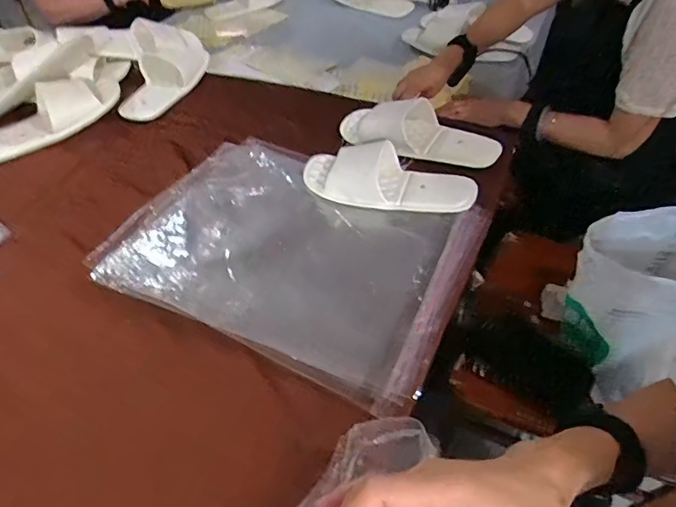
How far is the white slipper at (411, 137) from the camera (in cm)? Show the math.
Edge pixels: (346, 116), (502, 152)
True size parallel to the image plane ≈ 23.1 cm
Apparent size = √((502 - 346)² + (152 - 116)²) = 160 px
Focal length ≈ 490 px
Depth = focal length · true size / apparent size = 490 · 23.1 / 160 = 70.7 cm
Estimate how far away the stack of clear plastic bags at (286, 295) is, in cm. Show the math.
Edge pixels: (94, 249), (413, 400)
True size parallel to the image plane ≈ 42.2 cm
Apparent size = √((413 - 94)² + (400 - 249)²) = 353 px
Depth = focal length · true size / apparent size = 490 · 42.2 / 353 = 58.6 cm
